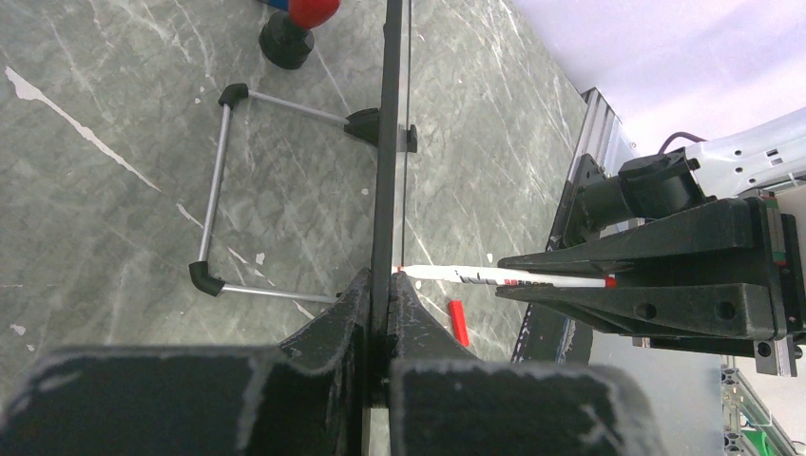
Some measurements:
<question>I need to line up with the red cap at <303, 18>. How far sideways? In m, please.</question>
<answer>left: 0.069</answer>
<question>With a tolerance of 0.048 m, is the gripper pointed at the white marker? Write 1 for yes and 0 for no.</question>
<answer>0</answer>
